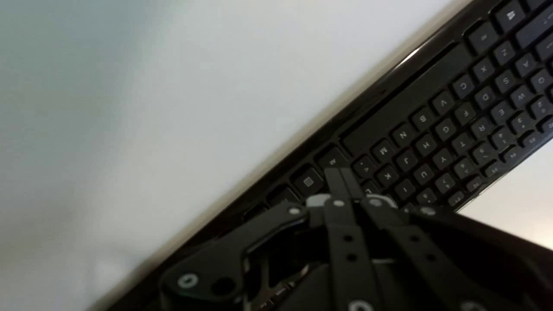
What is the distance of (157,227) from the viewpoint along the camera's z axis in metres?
0.247

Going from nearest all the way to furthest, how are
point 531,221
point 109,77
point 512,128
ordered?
point 109,77
point 512,128
point 531,221

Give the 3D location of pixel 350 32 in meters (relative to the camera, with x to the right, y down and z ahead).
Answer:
(0.051, -0.088, 0.226)

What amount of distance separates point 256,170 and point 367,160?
8.6 centimetres

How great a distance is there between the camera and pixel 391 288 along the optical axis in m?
0.086

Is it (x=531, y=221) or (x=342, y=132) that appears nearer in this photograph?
(x=342, y=132)

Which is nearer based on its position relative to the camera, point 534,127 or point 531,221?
point 534,127

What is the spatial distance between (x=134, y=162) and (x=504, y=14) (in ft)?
0.935

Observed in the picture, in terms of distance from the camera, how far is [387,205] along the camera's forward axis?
0.126 m

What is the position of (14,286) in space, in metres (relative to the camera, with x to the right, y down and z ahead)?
(-0.202, 0.100, 0.243)

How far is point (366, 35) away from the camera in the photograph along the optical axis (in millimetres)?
229

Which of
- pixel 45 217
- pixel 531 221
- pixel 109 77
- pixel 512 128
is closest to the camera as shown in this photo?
pixel 109 77

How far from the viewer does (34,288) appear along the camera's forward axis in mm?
246

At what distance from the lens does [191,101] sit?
0.726 ft

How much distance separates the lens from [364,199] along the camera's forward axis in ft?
0.430

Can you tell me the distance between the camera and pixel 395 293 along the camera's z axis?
0.084m

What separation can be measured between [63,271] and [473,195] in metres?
0.335

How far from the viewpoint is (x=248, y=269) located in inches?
3.83

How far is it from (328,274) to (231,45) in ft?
0.570

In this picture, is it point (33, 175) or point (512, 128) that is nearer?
point (33, 175)

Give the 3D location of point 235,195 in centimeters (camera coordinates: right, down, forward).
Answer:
(-3.4, 3.1, 25.0)

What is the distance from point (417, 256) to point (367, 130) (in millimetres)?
160

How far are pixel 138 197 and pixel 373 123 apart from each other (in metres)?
0.185
